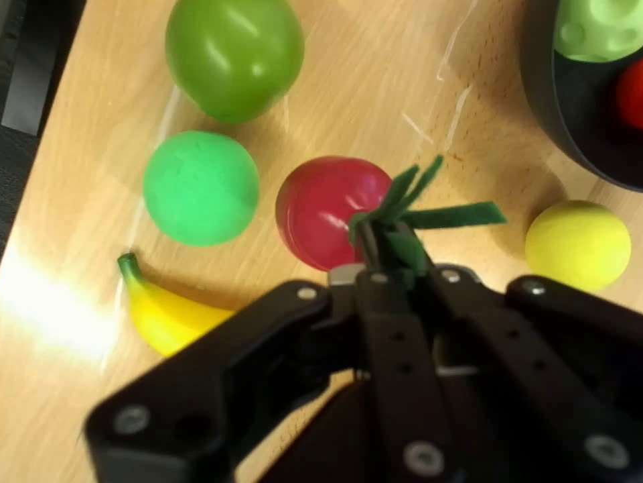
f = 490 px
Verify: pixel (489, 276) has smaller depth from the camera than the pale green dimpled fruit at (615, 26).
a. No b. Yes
a
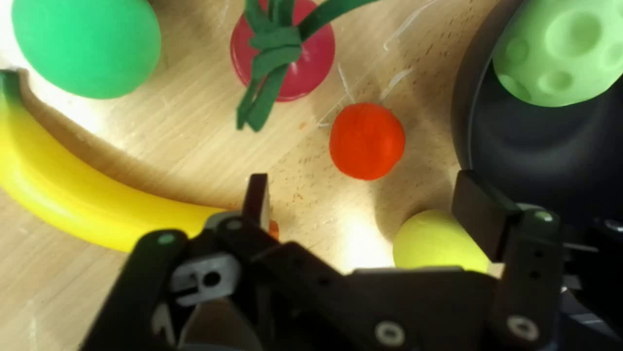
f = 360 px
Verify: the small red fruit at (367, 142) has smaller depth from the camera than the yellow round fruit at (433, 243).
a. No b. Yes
b
